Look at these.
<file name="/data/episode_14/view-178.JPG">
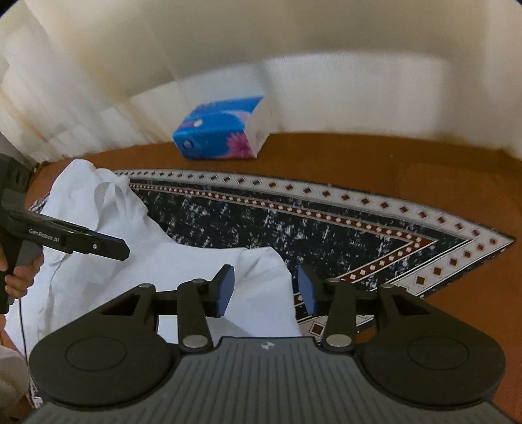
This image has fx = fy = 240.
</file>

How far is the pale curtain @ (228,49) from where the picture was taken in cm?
28.8 cm

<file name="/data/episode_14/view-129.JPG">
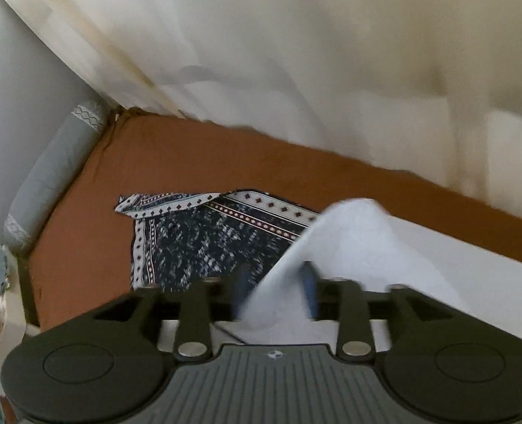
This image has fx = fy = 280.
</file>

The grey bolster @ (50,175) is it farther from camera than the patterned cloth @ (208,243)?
yes

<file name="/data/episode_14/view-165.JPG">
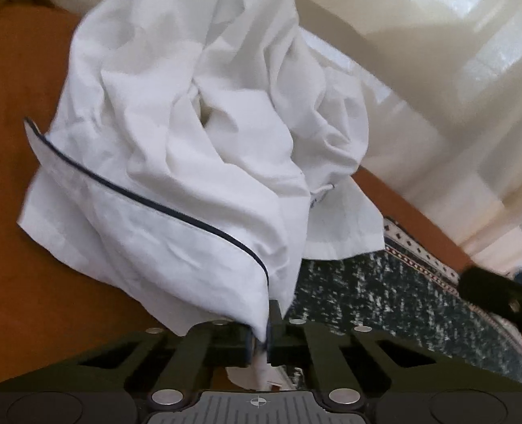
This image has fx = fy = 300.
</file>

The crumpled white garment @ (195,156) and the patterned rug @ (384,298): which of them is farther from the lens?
the patterned rug

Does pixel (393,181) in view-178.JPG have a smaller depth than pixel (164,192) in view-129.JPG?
yes

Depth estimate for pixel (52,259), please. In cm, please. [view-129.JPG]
58.7 cm

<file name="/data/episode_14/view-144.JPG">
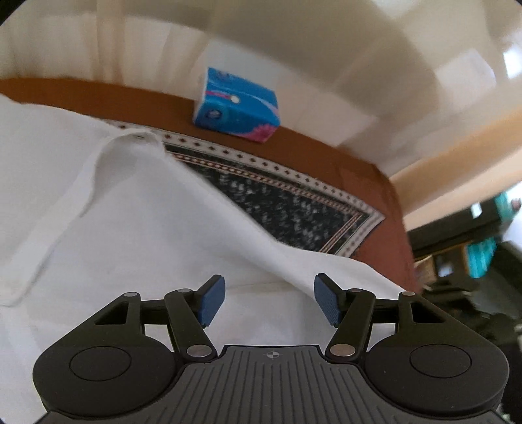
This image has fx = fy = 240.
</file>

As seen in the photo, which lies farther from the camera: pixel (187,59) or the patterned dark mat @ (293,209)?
the patterned dark mat @ (293,209)

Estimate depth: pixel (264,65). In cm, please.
31.8 cm

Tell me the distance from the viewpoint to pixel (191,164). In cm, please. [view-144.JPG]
31.2 cm

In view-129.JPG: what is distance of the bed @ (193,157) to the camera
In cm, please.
50.1 cm

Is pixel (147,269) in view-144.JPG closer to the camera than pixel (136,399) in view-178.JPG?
no

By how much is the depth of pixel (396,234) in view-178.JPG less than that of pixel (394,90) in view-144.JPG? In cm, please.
15.2 cm

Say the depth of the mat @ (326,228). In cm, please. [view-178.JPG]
24.4 cm

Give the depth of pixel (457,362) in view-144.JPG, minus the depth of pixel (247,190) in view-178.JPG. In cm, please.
-26.1 cm

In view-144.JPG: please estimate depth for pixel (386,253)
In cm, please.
52.0 cm

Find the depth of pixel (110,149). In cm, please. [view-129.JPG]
73.2 cm

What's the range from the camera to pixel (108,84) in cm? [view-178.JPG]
37.5 cm

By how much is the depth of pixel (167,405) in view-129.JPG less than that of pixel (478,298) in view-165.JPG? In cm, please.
7.9 cm

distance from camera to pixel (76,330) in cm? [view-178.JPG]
5.0 cm

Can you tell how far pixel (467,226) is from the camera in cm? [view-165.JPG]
46.7 cm

